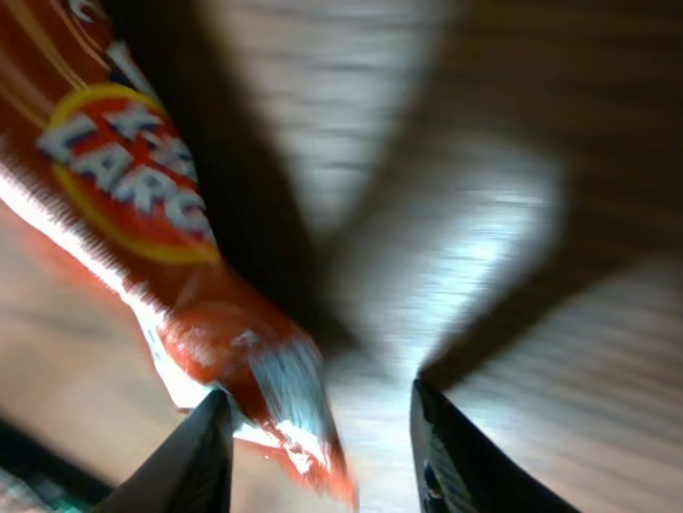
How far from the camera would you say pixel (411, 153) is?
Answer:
2.6 inches
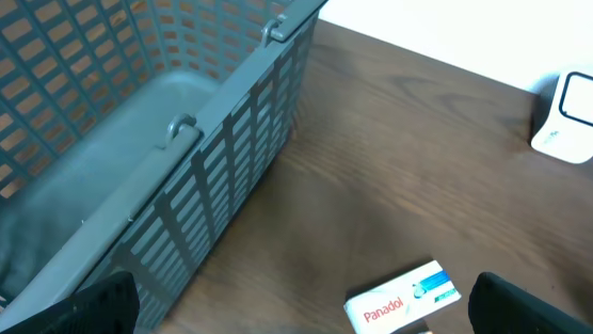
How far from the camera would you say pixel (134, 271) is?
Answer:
8.4 inches
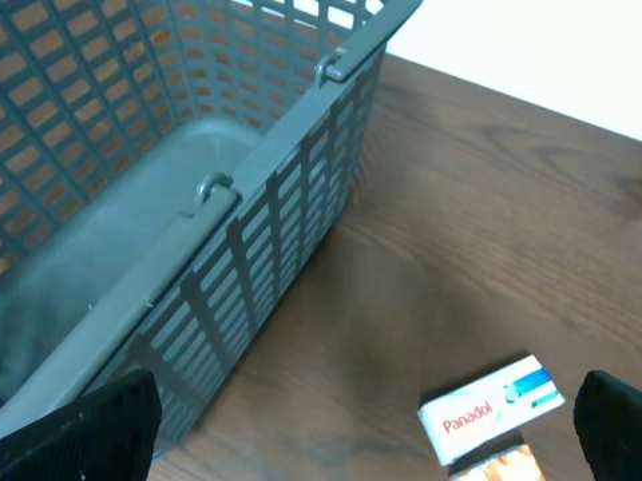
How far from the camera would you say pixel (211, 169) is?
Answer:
20.6 inches
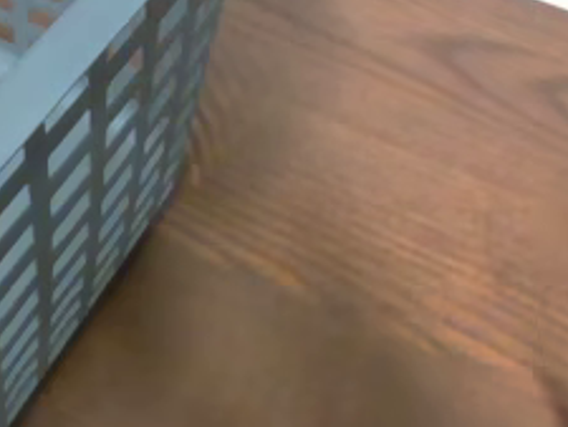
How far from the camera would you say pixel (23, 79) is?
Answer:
7.8 inches
